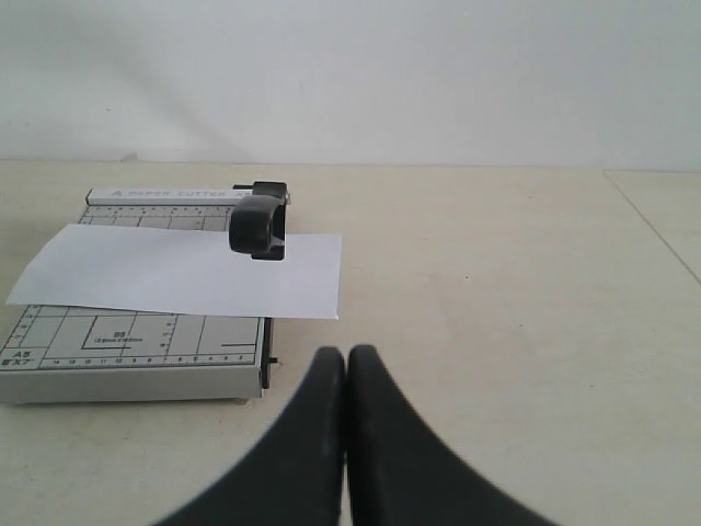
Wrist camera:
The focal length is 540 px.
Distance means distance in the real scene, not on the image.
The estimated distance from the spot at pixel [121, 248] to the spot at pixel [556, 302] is three hundred eighty-four millimetres.
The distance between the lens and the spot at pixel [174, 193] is five hundred thirty-one millimetres.
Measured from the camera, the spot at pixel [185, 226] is five hundred millimetres away.
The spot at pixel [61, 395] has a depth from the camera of three hundred seventy-one millimetres.
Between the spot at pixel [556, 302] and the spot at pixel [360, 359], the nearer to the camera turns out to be the spot at pixel [360, 359].
